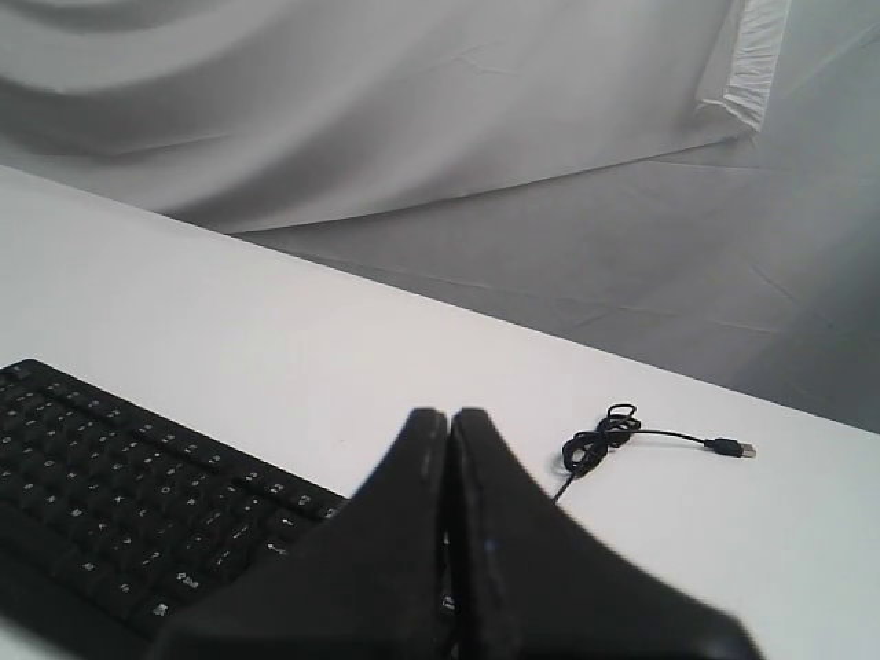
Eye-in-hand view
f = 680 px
The distance from the fingertips to the keyboard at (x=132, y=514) is 306 mm.
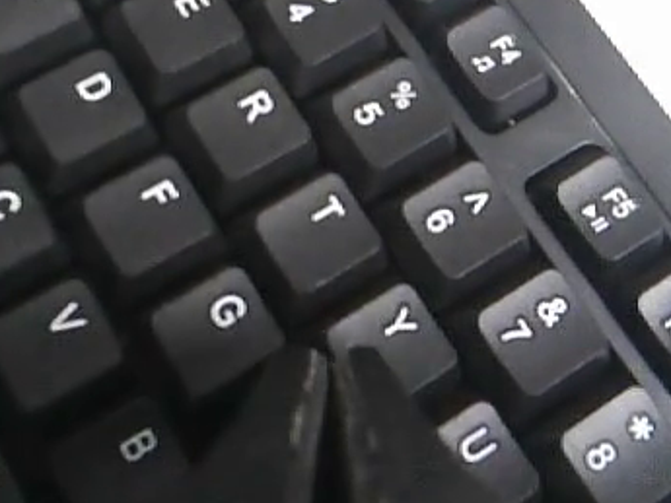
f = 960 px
The distance from the fingertips to the keyboard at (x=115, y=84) is 61 mm.
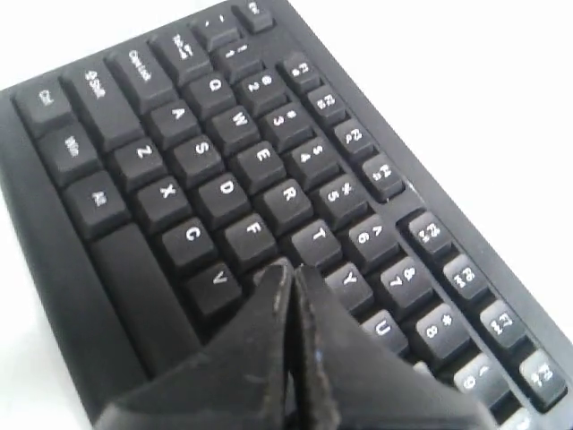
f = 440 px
The distance from the fingertips to the keyboard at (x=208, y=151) is 76 mm.
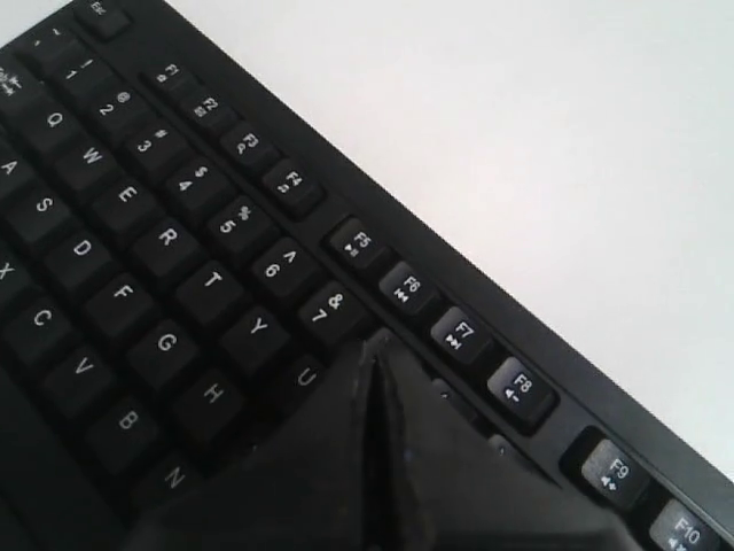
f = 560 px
The distance from the fingertips to the keyboard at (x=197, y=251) is 69 mm.
